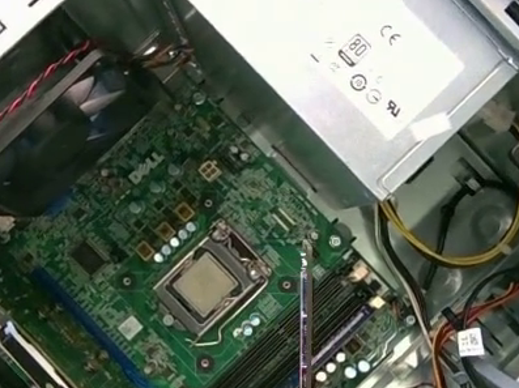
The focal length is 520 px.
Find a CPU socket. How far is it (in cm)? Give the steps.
Pixel: (217, 280)
Edges: (176, 319), (248, 247)
Size in pixels = sqrt((248 - 176)^2 + (319 - 247)^2) = 102 px
Physical size: about 6.6 cm
Depth = focal length * physical size / size in pixels = 520 * 6.6 / 102 = 33.6 cm
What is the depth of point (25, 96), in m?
0.20
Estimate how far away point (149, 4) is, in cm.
26.7
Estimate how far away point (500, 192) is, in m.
0.36
